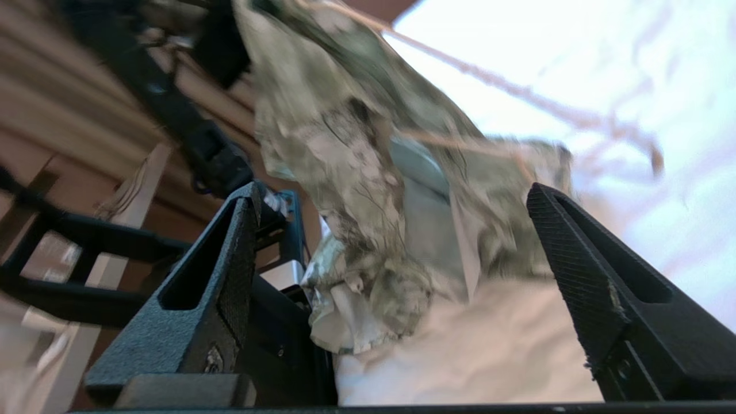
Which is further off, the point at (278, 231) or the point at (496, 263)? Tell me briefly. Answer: That's the point at (278, 231).
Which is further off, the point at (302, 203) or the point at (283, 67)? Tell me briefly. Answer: That's the point at (302, 203).
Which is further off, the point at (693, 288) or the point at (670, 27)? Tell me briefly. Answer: That's the point at (670, 27).
